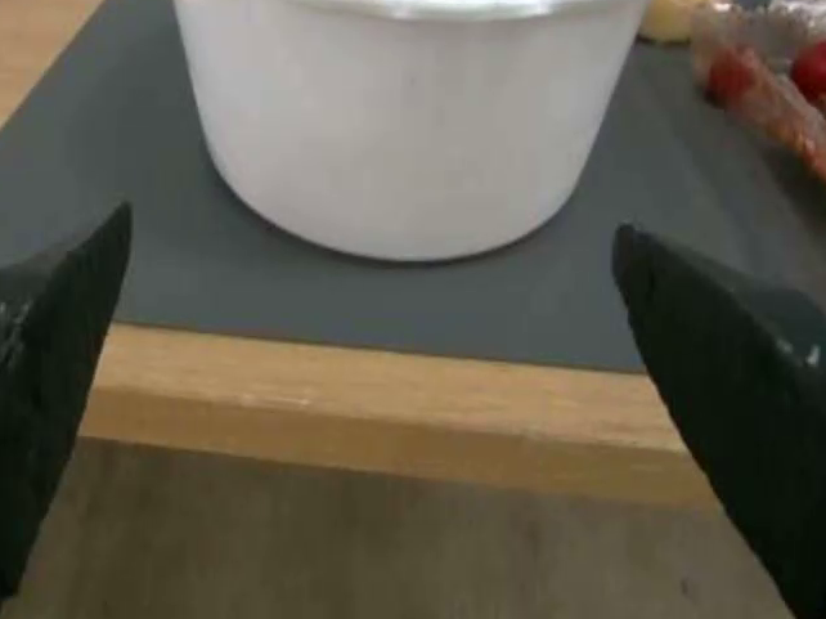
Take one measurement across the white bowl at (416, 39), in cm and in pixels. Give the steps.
Physical size ≈ 16.9 cm
Edge pixels: (183, 39), (632, 39)
Size in the image = 632 - 183 = 449 px
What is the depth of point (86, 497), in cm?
108.5
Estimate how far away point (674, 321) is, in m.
0.104
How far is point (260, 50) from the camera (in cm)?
21.4
